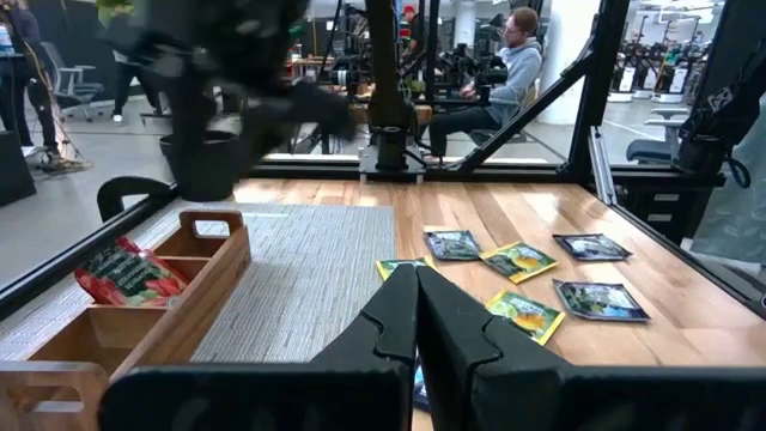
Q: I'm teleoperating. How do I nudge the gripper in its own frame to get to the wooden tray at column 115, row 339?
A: Left by 22.5 cm, down by 13.9 cm, forward by 15.6 cm.
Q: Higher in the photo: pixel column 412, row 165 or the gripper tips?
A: Pixel column 412, row 165.
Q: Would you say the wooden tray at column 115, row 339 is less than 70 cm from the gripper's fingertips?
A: Yep.
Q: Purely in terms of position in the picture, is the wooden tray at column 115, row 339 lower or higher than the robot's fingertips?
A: Lower.
